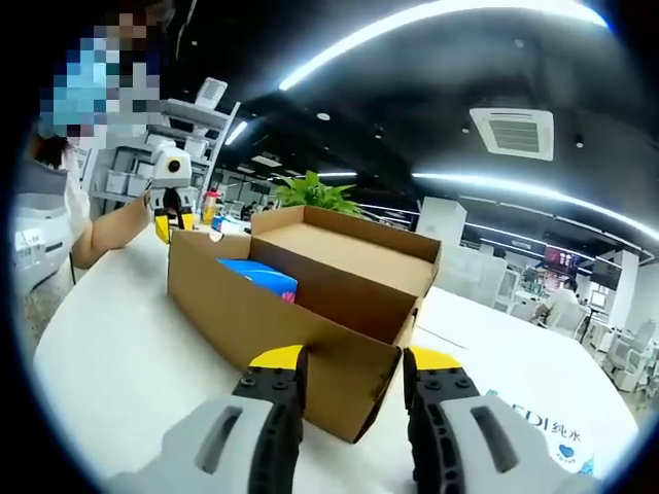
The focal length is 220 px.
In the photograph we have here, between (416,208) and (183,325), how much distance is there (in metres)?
5.601

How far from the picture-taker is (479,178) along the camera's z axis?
10.747 feet

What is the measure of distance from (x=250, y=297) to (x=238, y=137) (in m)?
5.693

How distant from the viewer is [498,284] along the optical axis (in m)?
0.914

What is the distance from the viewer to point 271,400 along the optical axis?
6.0 cm

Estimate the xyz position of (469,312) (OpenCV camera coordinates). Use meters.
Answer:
(0.407, 0.206, 0.624)

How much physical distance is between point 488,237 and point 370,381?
19.900ft

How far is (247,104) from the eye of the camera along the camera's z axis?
2920 mm

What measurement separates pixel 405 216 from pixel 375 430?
214.32 inches

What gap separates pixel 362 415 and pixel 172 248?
0.277m

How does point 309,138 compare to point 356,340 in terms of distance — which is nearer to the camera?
point 356,340

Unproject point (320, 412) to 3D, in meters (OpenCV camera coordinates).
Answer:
(-0.019, 0.114, 0.121)

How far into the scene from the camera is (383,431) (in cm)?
13.0

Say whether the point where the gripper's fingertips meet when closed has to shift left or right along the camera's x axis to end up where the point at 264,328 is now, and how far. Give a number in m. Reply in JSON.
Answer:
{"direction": "left", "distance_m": 0.071}

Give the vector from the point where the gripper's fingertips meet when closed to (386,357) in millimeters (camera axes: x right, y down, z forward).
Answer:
(9, 1, -24)

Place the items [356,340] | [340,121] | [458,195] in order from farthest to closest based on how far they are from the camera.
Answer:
[458,195] > [340,121] > [356,340]

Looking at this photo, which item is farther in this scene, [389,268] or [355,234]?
[355,234]

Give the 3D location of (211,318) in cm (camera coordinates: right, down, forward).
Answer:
(-13.1, 6.5, 17.2)

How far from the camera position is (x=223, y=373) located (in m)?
0.147

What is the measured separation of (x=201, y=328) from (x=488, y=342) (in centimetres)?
53.0

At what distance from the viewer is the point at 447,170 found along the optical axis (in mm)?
3646

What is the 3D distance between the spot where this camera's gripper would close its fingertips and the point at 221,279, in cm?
12.5

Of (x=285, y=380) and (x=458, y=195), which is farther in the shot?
(x=458, y=195)

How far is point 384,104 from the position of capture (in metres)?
2.412

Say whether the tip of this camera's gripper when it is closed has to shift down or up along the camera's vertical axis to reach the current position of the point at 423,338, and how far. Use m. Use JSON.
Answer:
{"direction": "down", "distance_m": 0.103}

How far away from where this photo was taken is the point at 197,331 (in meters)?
0.184

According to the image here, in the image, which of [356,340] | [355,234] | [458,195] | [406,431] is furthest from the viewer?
[458,195]
